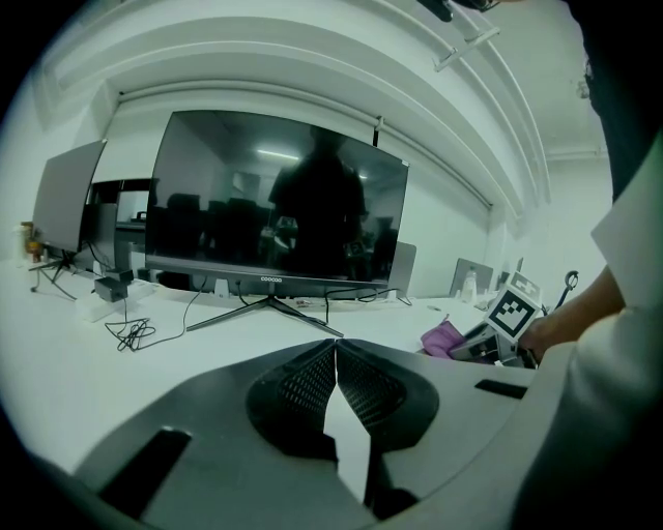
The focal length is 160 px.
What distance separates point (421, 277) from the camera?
41.85 inches

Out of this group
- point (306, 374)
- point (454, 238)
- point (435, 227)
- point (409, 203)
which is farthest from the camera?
point (454, 238)

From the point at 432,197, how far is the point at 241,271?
1.258 metres

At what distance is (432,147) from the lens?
847mm

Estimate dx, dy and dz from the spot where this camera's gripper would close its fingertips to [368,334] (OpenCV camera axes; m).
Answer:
(0.080, 0.121, 0.247)

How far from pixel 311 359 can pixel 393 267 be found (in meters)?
0.572

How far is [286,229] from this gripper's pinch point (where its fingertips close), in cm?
25.8

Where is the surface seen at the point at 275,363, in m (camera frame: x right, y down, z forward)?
(-0.030, 0.052, 0.070)

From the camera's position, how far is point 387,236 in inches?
15.40

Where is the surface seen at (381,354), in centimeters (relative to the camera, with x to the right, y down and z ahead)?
(2.8, 5.2, 8.0)

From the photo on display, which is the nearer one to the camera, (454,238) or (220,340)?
(220,340)

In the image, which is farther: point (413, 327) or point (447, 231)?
point (447, 231)

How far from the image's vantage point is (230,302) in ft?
1.266

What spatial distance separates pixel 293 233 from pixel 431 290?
123.3 cm

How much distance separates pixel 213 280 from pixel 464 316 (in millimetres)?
935

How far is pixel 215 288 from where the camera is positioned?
39.3cm

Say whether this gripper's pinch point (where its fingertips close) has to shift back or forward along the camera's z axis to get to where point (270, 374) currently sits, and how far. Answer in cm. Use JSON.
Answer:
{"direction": "back", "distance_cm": 4.9}

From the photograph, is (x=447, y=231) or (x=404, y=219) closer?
(x=404, y=219)

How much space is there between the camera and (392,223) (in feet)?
1.269

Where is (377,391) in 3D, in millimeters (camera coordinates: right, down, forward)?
(23, 65, 65)

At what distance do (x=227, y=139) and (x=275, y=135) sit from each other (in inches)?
3.87

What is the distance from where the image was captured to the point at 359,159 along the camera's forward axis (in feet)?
1.060

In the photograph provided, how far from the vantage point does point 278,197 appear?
291mm

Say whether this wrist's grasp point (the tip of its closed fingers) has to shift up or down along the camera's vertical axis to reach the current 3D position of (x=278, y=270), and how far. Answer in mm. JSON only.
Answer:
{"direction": "up", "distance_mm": 38}

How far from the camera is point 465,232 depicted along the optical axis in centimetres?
119.9

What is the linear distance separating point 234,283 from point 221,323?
0.156 m

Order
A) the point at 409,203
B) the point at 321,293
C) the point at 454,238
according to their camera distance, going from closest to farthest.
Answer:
the point at 321,293
the point at 409,203
the point at 454,238
